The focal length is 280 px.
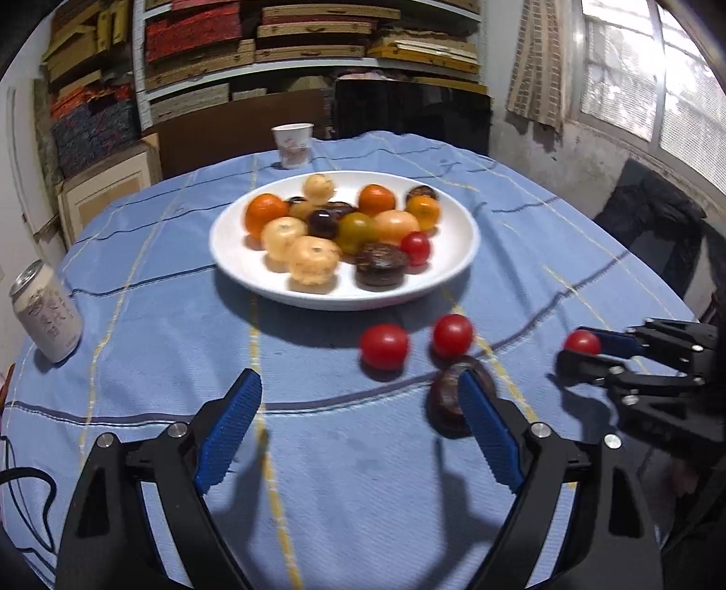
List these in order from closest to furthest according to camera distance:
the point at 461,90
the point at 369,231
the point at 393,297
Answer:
the point at 393,297
the point at 369,231
the point at 461,90

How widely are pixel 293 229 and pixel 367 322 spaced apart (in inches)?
3.85

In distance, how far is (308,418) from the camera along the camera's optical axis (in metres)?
0.15

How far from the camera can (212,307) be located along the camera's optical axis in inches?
8.38

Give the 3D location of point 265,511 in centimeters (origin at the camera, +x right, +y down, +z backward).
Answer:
(-4.8, 10.9, -10.4)

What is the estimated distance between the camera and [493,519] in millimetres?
99

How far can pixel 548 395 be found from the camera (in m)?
0.15

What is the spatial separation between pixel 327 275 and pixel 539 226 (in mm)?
314

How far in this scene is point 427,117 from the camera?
126.2cm

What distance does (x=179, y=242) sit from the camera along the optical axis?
294mm

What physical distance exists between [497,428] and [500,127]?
1.94m

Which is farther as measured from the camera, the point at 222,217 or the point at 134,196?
the point at 134,196

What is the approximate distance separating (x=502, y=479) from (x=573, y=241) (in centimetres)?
37.6

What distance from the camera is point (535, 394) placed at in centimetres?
15.6

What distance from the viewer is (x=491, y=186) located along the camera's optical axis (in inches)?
16.99

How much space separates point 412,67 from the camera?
1.15 metres

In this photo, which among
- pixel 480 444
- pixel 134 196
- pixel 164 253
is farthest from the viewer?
pixel 134 196

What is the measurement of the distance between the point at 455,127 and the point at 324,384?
1.67m

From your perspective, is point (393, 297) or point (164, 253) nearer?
point (393, 297)

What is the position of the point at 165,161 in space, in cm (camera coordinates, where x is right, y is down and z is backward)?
(-90.9, -62.2, -95.5)

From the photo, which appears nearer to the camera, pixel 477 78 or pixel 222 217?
pixel 222 217

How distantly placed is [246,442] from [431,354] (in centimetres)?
13.0

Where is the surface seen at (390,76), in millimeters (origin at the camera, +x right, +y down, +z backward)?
(154, -1200, -1204)
